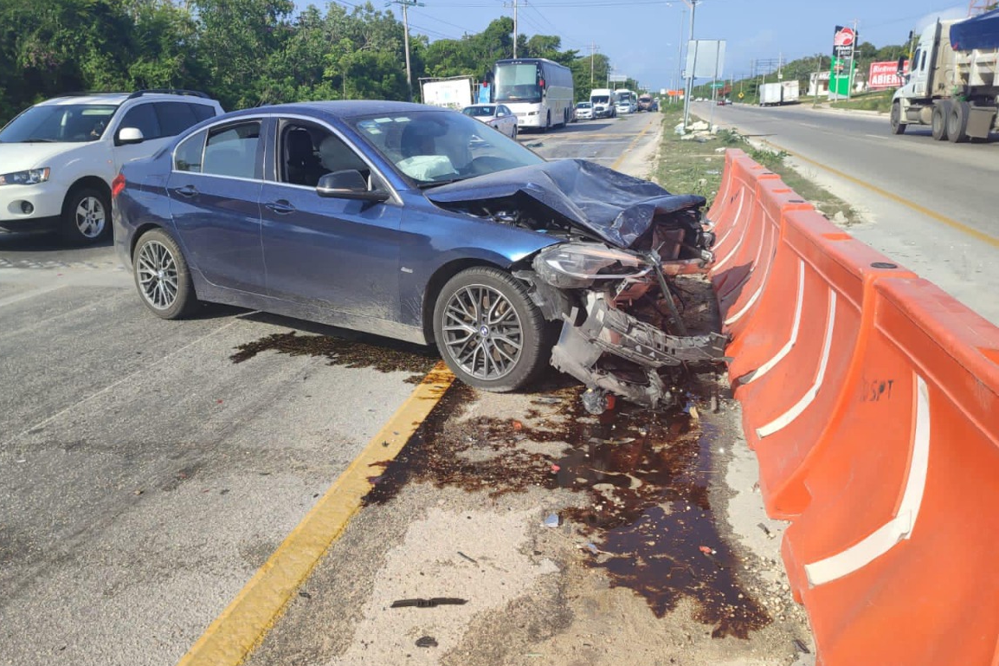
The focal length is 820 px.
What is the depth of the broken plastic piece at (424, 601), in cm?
299.6
